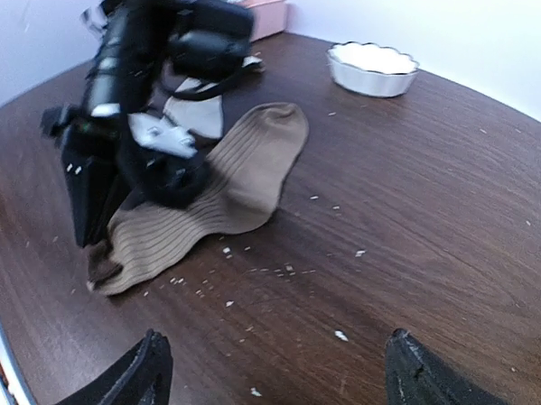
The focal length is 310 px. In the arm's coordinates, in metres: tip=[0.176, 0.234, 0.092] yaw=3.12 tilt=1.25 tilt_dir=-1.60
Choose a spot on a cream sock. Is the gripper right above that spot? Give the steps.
Cream sock: pixel (200, 116)
Going straight down, the gripper lands at: (278, 391)
Error right in the picture ≈ -0.086 m
Error up in the picture ≈ 0.281 m
Picture right, in the arm's axes = (cos(yaw), sin(yaw)) = (cos(3.12), sin(3.12)) = (-1.000, 0.022)
Picture up, in the arm's axes = (-sin(yaw), cos(yaw)) = (-0.022, -1.000)
Move = error right × picture right + error up × picture up = -0.086 × (-1.000, 0.022) + 0.281 × (-0.022, -1.000) = (0.080, -0.283) m
New position = tip + move = (0.176, 0.234) + (0.080, -0.283) = (0.256, -0.049) m
Length of the move = √(0.080² + (-0.283)²) = 0.294 m
Lined up (within 0.02 m)? 0.294 ≥ 0.02, so no
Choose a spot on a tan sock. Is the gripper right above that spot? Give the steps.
Tan sock: pixel (240, 175)
Going straight down, the gripper lands at: (278, 391)
Error right in the picture ≈ -0.031 m
Error up in the picture ≈ 0.184 m
Picture right, in the arm's axes = (cos(yaw), sin(yaw)) = (cos(3.12), sin(3.12)) = (-1.000, 0.022)
Picture up, in the arm's axes = (-sin(yaw), cos(yaw)) = (-0.022, -1.000)
Move = error right × picture right + error up × picture up = -0.031 × (-1.000, 0.022) + 0.184 × (-0.022, -1.000) = (0.027, -0.185) m
New position = tip + move = (0.176, 0.234) + (0.027, -0.185) = (0.203, 0.049) m
Length of the move = √(0.027² + (-0.185)²) = 0.187 m
Lined up (within 0.02 m)? 0.187 ≥ 0.02, so no
